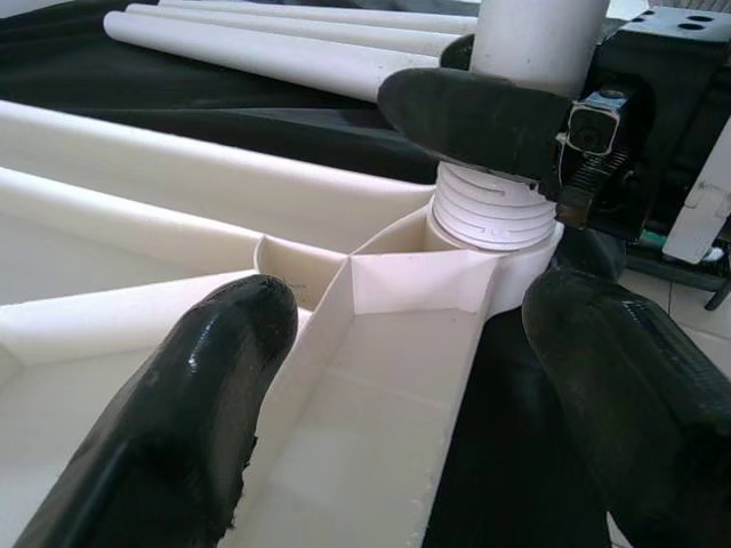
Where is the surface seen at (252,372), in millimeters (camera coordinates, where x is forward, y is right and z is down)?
(78, -20, 17)

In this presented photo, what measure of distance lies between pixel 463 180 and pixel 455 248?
0.030m

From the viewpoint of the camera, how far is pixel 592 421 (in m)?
0.074

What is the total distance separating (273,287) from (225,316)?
0.79 inches

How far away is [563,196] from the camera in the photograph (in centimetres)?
12.1

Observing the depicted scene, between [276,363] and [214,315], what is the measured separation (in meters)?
0.022

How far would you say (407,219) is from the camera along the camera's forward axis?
0.702ft

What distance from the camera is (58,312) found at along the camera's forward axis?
17.5 cm

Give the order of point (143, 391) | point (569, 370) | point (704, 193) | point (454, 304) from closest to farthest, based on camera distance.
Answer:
1. point (143, 391)
2. point (569, 370)
3. point (704, 193)
4. point (454, 304)

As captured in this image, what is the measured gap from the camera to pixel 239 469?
0.072 m

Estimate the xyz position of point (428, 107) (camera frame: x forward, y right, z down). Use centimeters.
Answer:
(13.6, 1.7, -4.9)

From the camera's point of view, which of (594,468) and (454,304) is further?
(454,304)

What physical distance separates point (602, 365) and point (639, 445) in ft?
0.042

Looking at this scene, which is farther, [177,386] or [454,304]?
[454,304]

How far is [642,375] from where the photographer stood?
2.54 inches

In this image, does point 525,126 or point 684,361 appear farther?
point 525,126

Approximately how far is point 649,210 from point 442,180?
8.7 cm

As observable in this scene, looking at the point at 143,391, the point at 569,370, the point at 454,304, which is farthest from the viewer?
the point at 454,304

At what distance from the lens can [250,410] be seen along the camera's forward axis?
0.077 metres

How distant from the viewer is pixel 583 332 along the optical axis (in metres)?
0.079

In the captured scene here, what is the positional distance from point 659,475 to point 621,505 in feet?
0.033

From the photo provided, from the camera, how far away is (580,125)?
110 millimetres

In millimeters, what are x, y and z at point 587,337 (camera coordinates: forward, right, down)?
(78, 36, 11)
